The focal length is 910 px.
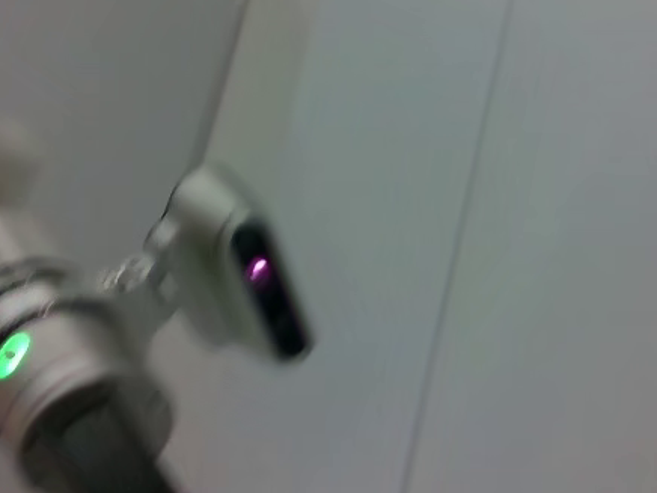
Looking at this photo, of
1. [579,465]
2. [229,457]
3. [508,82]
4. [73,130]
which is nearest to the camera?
[579,465]

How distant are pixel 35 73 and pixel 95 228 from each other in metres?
0.251

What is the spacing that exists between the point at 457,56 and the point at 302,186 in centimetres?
28.2

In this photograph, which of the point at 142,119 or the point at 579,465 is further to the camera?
the point at 142,119

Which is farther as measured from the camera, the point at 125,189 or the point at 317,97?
the point at 125,189

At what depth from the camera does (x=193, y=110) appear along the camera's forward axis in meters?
1.482

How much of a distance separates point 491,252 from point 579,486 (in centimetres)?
18.9

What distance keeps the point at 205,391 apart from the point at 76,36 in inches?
25.97

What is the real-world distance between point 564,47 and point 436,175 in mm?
162

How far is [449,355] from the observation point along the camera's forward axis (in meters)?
0.670

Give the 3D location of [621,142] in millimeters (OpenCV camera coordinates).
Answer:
(182, -65, 557)

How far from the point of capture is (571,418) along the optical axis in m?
0.540

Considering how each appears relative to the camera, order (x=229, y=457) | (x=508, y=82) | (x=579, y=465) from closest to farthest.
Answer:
(x=579, y=465)
(x=508, y=82)
(x=229, y=457)

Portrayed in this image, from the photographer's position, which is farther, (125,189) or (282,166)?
(125,189)

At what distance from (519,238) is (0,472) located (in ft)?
3.264

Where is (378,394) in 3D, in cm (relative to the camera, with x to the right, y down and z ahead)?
(4.1, 12.0, 74.4)

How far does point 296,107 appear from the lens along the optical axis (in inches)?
42.05

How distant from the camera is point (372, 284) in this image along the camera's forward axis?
79.7 centimetres

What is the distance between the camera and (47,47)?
4.666 ft

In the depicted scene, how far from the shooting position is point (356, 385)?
2.559ft

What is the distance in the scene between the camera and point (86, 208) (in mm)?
1420

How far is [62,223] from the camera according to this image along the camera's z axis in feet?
4.617

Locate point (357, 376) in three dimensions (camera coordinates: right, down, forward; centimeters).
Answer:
(2.5, 11.1, 78.1)
